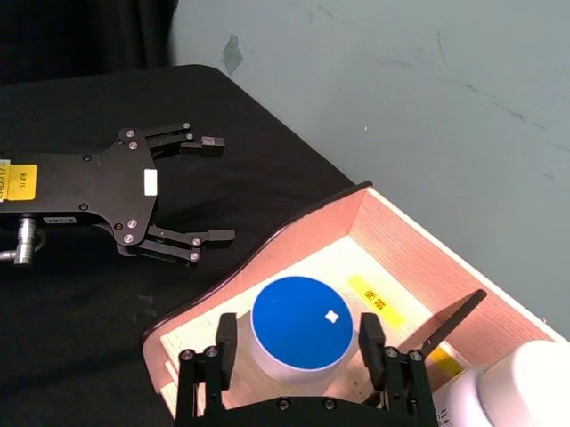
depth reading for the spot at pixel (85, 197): 22.2 centimeters
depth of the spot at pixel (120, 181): 23.3 centimeters
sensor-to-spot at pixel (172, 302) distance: 32.8 centimeters
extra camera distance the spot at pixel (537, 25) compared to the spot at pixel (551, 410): 17.2 centimeters
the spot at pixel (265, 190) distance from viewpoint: 46.7 centimeters
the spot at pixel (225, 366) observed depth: 13.4 centimeters
